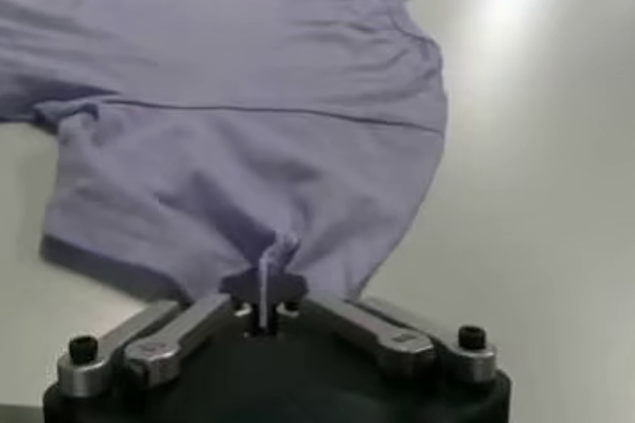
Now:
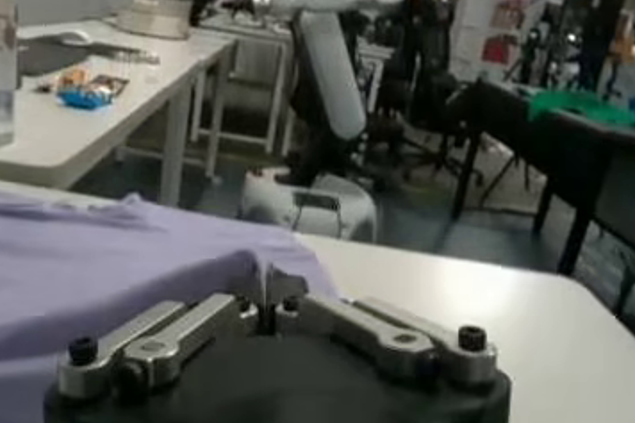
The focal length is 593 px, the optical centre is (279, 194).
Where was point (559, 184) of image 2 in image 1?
out of view
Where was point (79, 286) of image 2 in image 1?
out of view
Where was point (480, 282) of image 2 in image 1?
out of view
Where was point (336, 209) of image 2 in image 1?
out of view
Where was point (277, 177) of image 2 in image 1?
out of view
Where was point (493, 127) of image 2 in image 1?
out of view
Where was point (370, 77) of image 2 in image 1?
out of view
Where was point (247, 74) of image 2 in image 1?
out of view
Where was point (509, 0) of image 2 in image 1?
out of view
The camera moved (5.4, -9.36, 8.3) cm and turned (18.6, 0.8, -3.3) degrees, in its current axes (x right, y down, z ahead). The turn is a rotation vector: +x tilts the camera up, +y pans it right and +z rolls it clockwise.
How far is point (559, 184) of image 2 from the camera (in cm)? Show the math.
Same point in image 1: out of view, so can't triangulate
Estimated depth ≈ 221.0 cm
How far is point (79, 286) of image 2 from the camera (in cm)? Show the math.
Same point in image 1: out of view, so can't triangulate
Estimated depth ≈ 45.0 cm
